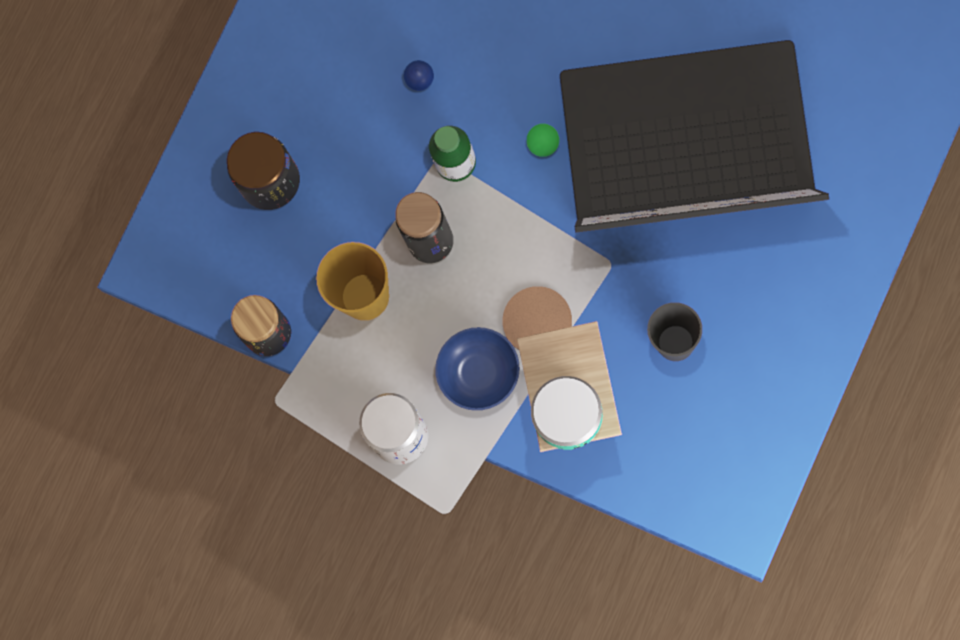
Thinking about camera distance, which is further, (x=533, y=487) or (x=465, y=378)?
(x=533, y=487)

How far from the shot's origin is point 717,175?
2994 mm

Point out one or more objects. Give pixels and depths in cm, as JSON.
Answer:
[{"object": "jar", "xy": [261, 325], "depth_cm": 291.8}, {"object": "cup", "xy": [354, 280], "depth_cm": 301.8}]

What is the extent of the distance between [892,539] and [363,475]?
2.719 ft

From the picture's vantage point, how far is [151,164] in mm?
3833

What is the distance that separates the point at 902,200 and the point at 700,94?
0.957 feet

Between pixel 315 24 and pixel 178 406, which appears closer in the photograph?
pixel 315 24

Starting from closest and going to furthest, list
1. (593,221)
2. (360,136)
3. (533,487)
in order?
(593,221), (360,136), (533,487)

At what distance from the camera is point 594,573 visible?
142.79 inches

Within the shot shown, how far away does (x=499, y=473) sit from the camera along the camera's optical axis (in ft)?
12.051

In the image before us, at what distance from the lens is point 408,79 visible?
9.969ft

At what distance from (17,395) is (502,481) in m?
0.799

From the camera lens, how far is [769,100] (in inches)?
118.46

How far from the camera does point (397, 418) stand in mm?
2867

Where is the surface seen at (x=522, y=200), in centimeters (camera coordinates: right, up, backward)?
(5.5, 15.4, -302.5)

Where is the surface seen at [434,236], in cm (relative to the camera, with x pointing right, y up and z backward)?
(-5.6, 10.3, -289.8)

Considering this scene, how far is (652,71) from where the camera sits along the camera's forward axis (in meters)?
3.032

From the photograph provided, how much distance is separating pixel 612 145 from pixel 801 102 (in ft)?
0.815
